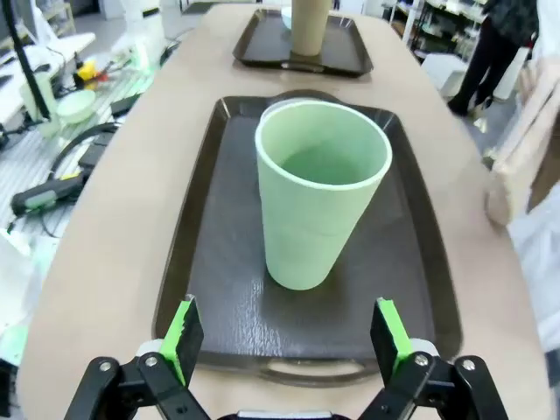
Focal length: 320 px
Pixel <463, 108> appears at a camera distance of 2145mm.
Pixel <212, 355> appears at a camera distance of 256mm.
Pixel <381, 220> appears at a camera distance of 363mm.
